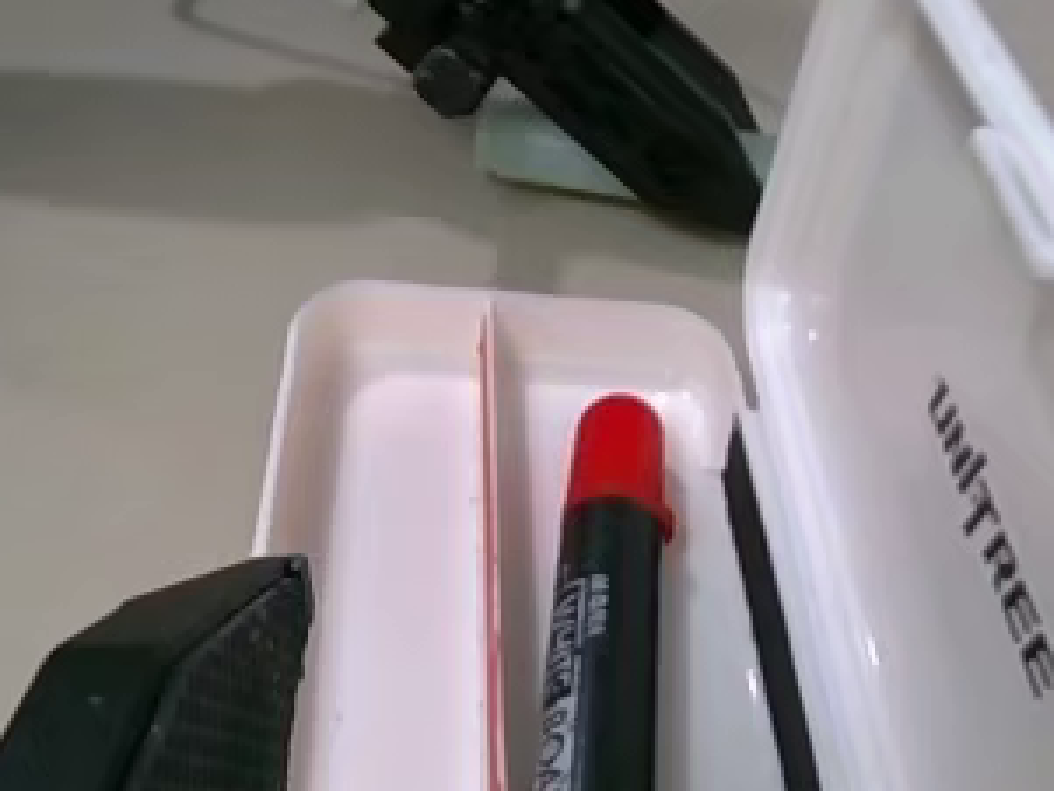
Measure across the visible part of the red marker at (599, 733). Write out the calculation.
Physical size ~ 1.6 cm
Endpoints: (545, 731), (653, 735)
Size in pixels = sqrt((653 - 545)**2 + (735 - 731)**2) = 108 px
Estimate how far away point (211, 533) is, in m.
0.238
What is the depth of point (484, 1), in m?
0.301
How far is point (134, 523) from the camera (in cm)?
23.7
